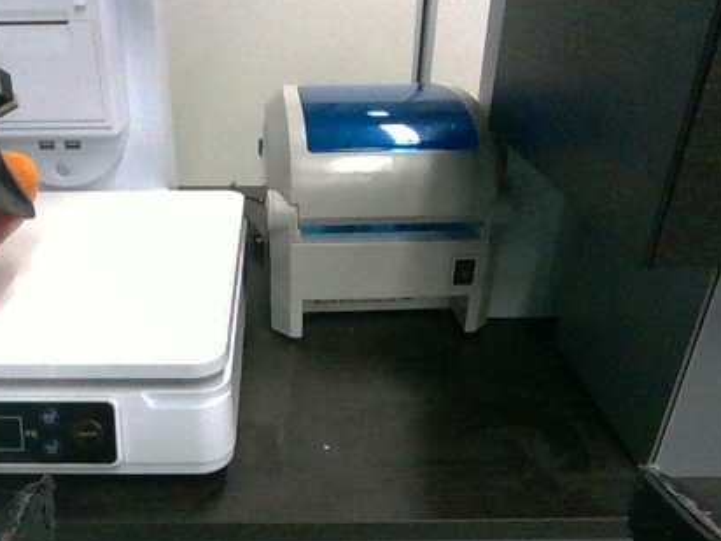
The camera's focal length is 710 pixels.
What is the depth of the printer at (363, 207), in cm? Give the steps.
True size ≈ 16.2 cm
Endpoints: (266, 211), (492, 204)
Apparent size = √((492 - 266)² + (211 - 204)²) = 226 px
Depth = focal length × true size / apparent size = 710 × 16.2 / 226 = 50.9 cm
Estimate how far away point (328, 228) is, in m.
0.518
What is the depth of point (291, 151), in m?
0.500
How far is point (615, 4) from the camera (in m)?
0.321
